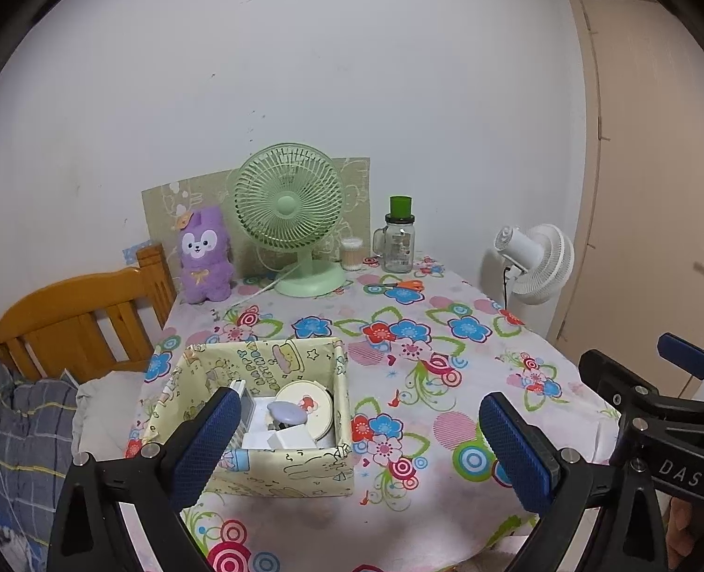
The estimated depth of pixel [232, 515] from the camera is 8 inches.
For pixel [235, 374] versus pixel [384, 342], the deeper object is pixel [384, 342].
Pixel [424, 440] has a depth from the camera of 12 inches.
